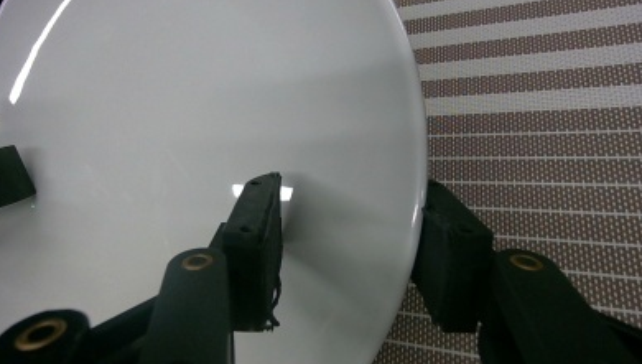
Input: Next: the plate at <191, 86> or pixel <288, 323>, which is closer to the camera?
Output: pixel <288, 323>
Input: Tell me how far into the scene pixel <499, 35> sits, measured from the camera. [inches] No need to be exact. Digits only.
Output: 8
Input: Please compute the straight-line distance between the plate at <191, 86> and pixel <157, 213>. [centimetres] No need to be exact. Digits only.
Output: 5
